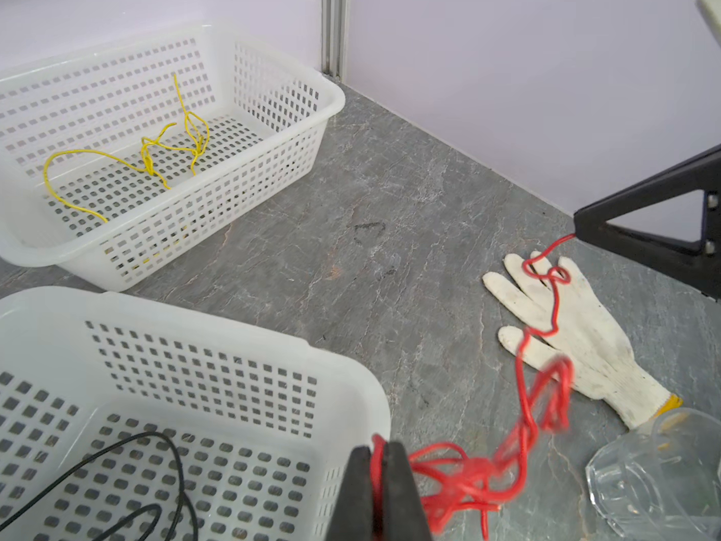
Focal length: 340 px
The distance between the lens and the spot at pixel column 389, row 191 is 48.1 cm.
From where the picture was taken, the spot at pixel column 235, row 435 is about 28.2 cm away.
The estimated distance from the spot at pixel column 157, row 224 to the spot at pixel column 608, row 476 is 42.9 cm.
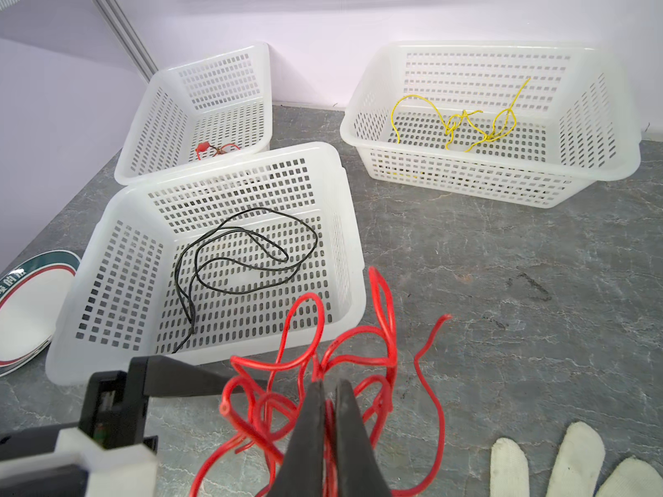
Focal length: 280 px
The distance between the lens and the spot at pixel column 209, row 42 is 62.5 cm.
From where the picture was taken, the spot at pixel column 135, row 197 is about 41.6 cm away.
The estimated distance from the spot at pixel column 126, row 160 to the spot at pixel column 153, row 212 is 10.4 cm.
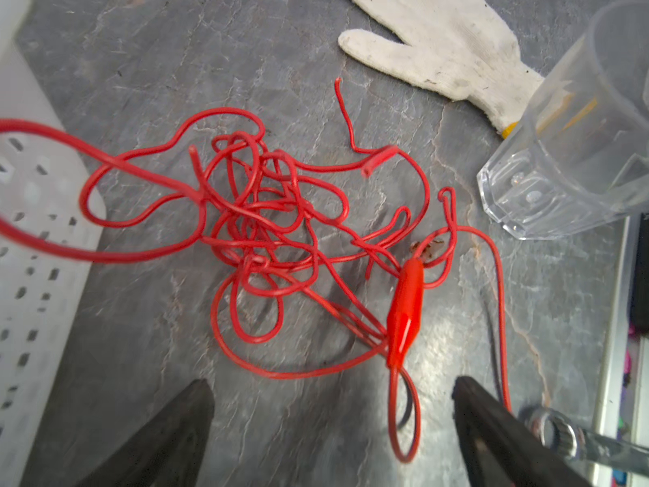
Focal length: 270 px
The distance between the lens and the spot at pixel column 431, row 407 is 14.0 cm.
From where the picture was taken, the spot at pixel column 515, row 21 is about 24.9 cm away.
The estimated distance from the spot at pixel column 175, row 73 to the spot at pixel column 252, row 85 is 5.6 cm.
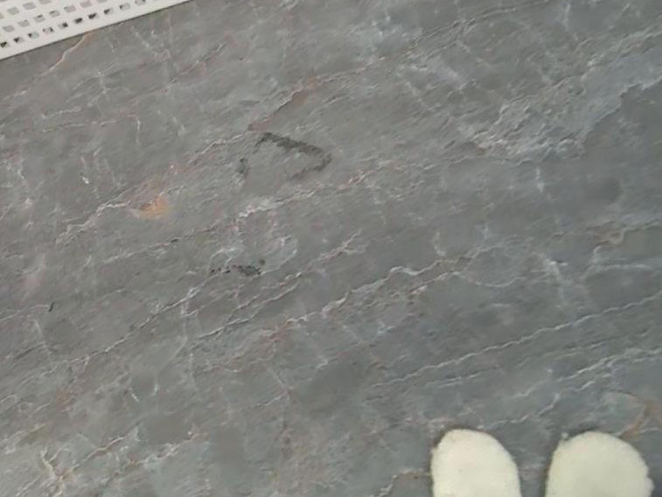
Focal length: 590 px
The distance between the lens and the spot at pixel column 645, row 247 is 30.7 cm.
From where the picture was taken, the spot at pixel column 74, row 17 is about 33.9 cm away.
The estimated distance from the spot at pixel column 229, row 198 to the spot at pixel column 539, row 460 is 17.5 cm.
